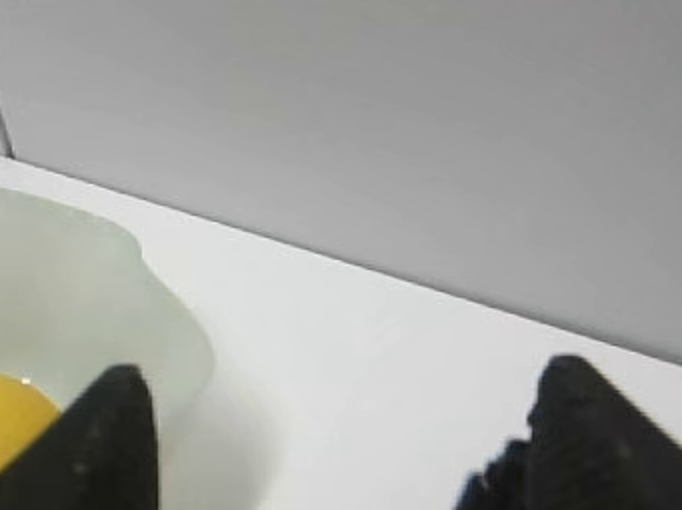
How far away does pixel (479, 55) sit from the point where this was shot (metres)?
I'd say 0.349 metres.

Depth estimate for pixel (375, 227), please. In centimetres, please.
Around 42.3 centimetres.

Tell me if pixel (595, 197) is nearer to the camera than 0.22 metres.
No

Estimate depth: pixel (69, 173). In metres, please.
Depth: 0.495 metres.

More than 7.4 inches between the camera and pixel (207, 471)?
Yes

